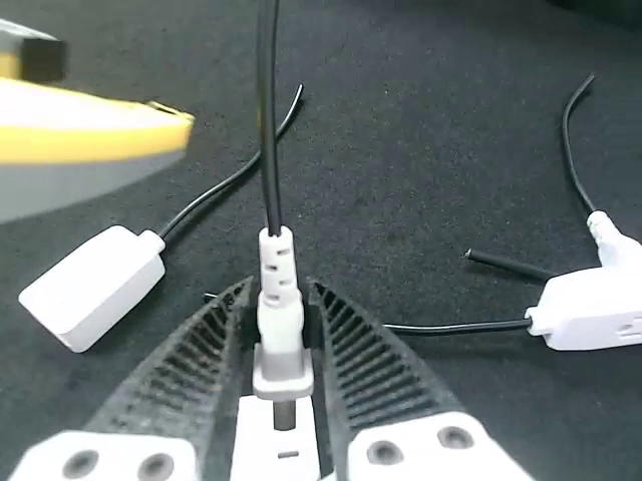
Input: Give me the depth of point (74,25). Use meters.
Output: Estimated at 0.328m.
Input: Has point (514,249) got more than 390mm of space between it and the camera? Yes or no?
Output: No
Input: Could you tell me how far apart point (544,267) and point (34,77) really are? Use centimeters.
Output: I'd say 20.8cm.
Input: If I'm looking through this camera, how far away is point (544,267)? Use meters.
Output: Close to 0.206m.
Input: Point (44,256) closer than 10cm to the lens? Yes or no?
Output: No
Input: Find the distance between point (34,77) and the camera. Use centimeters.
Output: Roughly 13.3cm.
